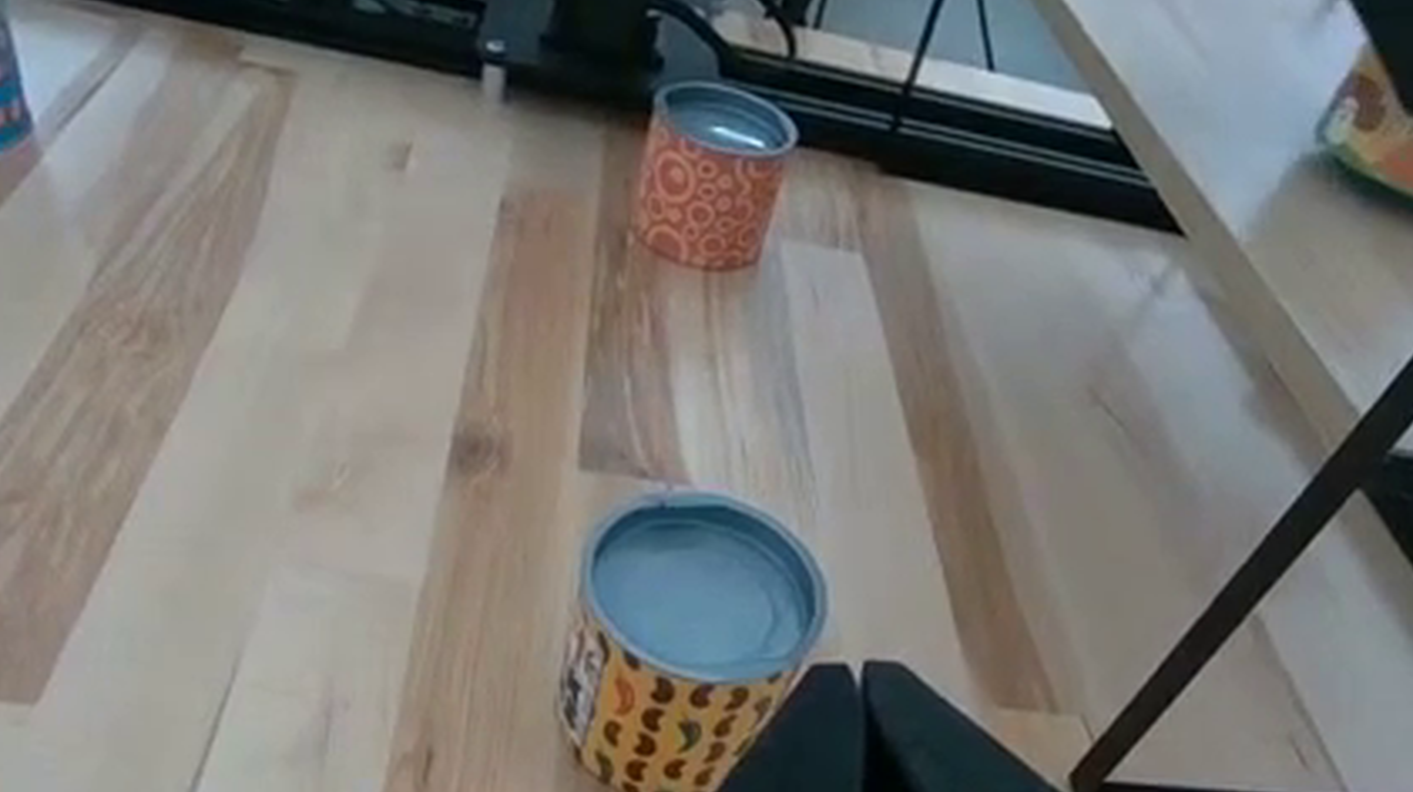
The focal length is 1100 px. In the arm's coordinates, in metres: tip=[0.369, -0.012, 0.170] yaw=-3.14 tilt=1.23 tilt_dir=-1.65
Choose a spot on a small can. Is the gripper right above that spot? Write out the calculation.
Small can: at (703, 585)
Where the gripper would land: below the picture
Offset right in the picture ≈ 0.003 m
Offset up in the picture ≈ 0.140 m
Picture right, in the arm's axes = (cos(yaw), sin(yaw)) = (cos(-3.14), sin(-3.14)) = (-1.000, -0.002)
Picture up, in the arm's axes = (-sin(yaw), cos(yaw)) = (0.002, -1.000)
Move = offset right × picture right + offset up × picture up = 0.003 × (-1.000, -0.002) + 0.140 × (0.002, -1.000) = (-0.003, -0.140) m
Target = tip + move = (0.369, -0.012) + (-0.003, -0.140) = (0.366, -0.152) m
Distance to move = √((-0.003)² + (-0.140)²) = 0.140 m
Lined up (within 0.02 m)? 0.140 ≥ 0.02, so no
